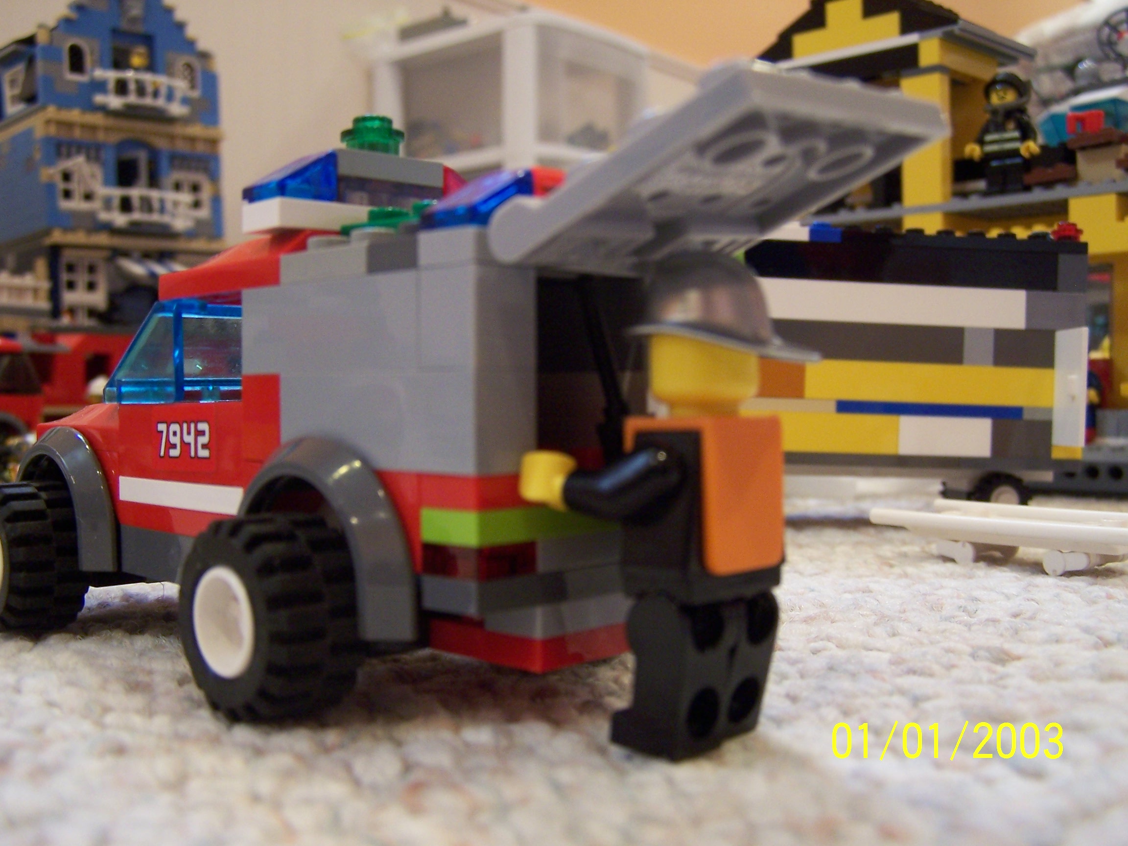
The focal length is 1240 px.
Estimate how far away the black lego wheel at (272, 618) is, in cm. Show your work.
Endpoints: (271, 514), (271, 721)
True size ~ 2.1 cm
Apparent size = 721 - 514 = 207 px
Distance from the camera = focal length * true size / apparent size = 1240 * 2.1 / 207 = 12.6 cm
